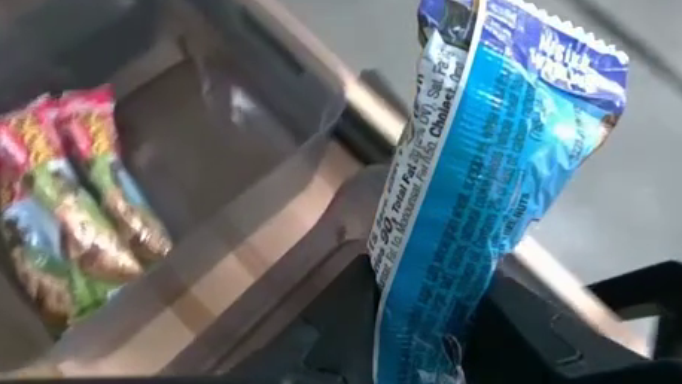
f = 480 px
From this vantage point, how far off is the blue bar at (487, 173)?
A. 26.6 cm B. 11.3 cm C. 17.3 cm D. 7.4 cm
D. 7.4 cm
distance from the surface at (67, 209) to the blue bar at (487, 173)?
A. 44.2 cm B. 22.0 cm
B. 22.0 cm
Verify: the surface at (67, 209) has smaller depth from the camera than the surface at (271, 107).
A. Yes B. No
A. Yes
